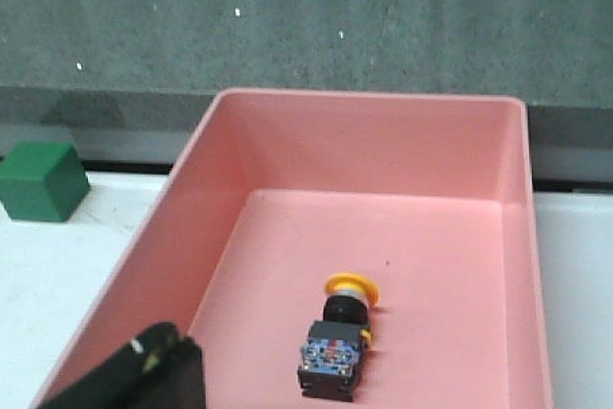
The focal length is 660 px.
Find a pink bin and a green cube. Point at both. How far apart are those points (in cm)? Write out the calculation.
Pink bin: pixel (297, 186), depth: about 57.3 cm
Green cube: pixel (41, 182), depth: about 52.9 cm
Difference across the image: about 19.4 cm
Depth difference = 57.3 - 52.9 = 4.4 cm
Total distance = sqrt(difference across the image^2 + depth difference^2) = sqrt(19.4^2 + 4.4^2) = 19.9 cm
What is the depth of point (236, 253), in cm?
52.0
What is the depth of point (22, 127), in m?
0.59
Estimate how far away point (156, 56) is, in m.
0.59
